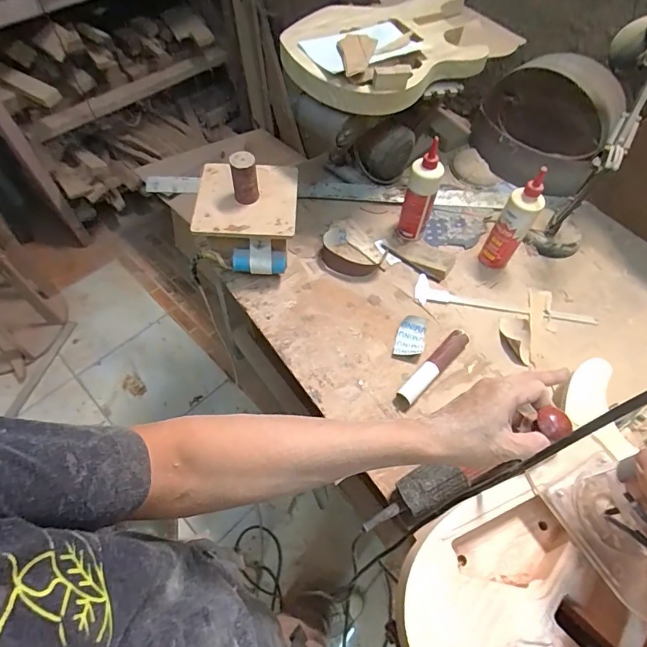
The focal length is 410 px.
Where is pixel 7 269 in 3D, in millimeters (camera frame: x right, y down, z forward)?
(-988, -170, 1286)

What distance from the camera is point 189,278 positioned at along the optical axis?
172.4 cm

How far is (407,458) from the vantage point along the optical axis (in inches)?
15.06

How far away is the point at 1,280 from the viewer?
1.50 metres

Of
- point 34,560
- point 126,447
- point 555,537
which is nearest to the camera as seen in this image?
point 34,560

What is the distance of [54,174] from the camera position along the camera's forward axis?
56.74 inches

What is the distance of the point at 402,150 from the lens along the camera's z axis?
99.7 centimetres

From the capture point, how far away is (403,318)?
868 mm

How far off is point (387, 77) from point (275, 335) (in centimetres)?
51.9

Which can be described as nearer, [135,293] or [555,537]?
[555,537]

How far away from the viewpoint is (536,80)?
1.06 metres

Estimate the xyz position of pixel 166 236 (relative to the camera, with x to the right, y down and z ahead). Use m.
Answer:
(-0.656, -0.366, 1.723)

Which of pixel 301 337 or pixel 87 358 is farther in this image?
pixel 87 358

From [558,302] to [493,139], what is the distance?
1.510 ft

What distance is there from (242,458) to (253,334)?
1031mm

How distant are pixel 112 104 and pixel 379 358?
1.35 metres

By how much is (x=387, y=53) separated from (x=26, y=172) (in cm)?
130.8

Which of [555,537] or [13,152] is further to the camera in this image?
[13,152]

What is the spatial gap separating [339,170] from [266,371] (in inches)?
25.54

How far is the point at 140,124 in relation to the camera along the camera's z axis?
63.62 inches

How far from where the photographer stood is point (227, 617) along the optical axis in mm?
382

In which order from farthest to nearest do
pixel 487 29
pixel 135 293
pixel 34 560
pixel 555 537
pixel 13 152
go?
1. pixel 135 293
2. pixel 13 152
3. pixel 487 29
4. pixel 555 537
5. pixel 34 560

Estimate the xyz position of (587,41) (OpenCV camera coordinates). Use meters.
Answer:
(0.633, -0.675, 0.986)
